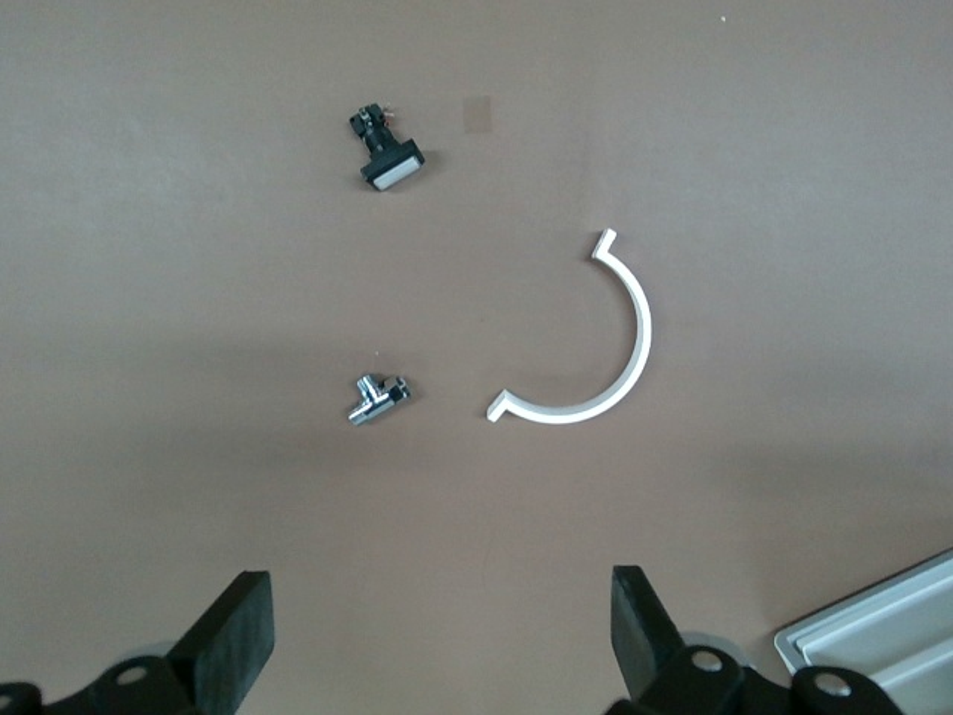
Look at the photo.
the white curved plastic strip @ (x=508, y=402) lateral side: right
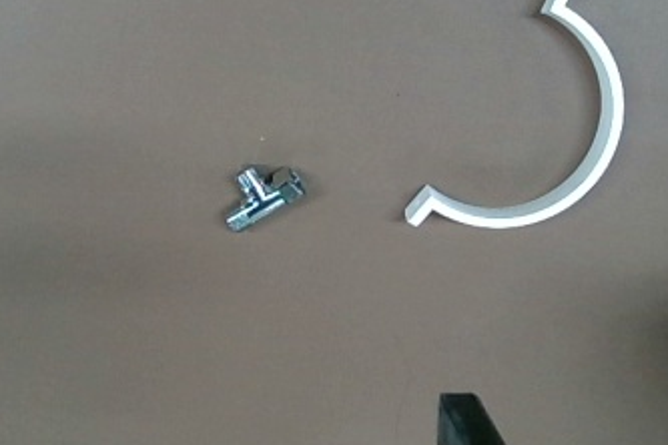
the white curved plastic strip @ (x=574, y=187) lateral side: right
